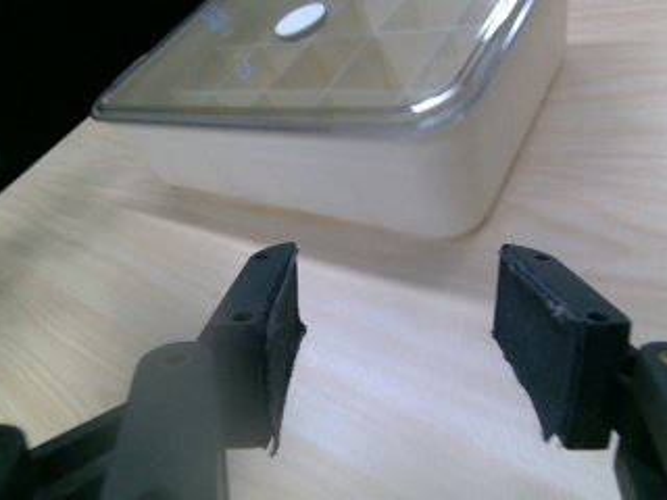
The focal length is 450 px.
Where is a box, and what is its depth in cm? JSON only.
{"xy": [365, 157], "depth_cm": 20.3}
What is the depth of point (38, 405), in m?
0.270
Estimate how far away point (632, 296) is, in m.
0.187
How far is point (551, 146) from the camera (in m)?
0.256
